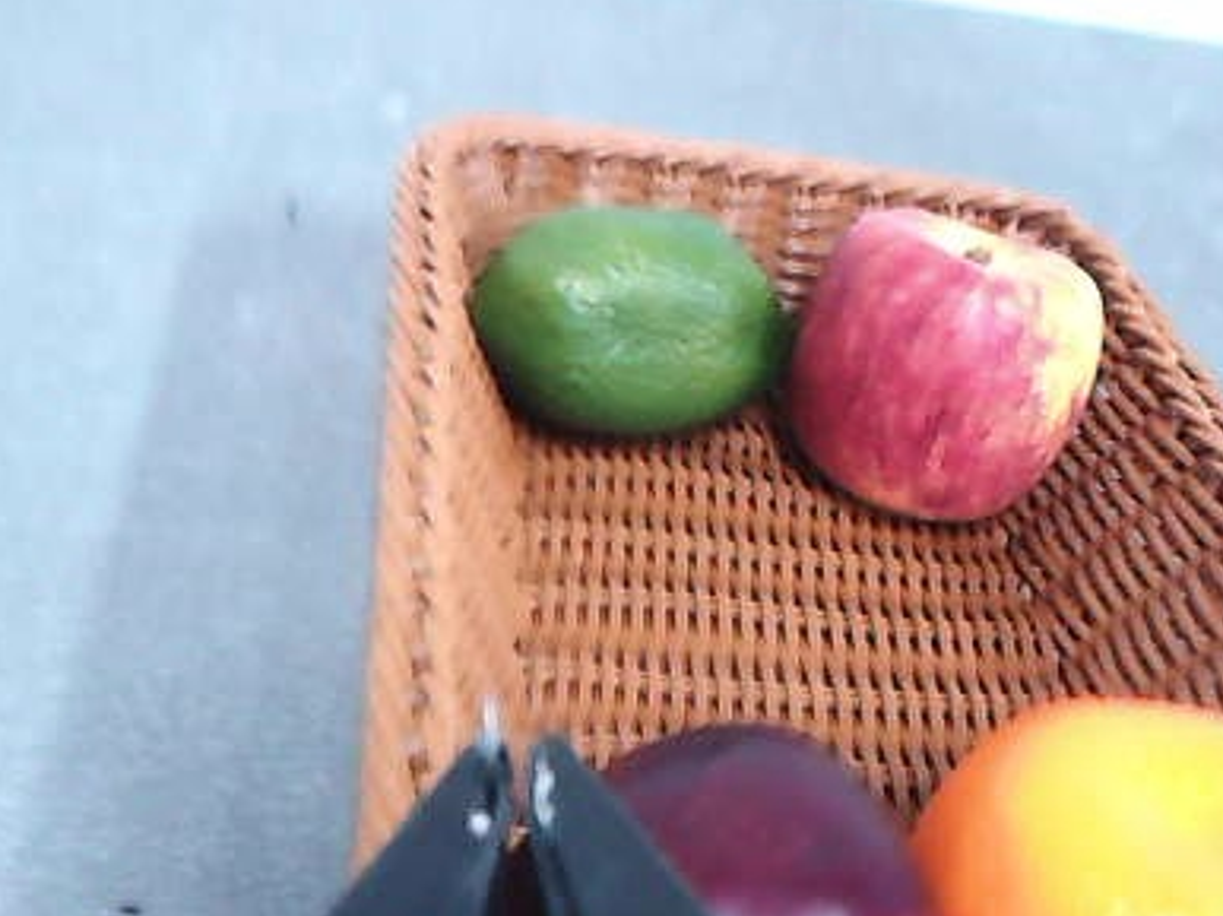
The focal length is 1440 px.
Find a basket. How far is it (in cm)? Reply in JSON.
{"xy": [632, 591], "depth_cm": 33.2}
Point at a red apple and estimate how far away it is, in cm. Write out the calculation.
Pixel: (948, 337)
Opposite edges: (897, 511), (984, 233)
Apparent span = √((984 − 897)² + (511 − 233)²) = 291 px
Actual span ≈ 7.1 cm
Distance = focal length × actual span ÷ apparent span = 1440 × 7.1 ÷ 291 = 35.1 cm
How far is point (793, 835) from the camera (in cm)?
21.2
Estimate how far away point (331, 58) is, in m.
0.550
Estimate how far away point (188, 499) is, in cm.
34.6
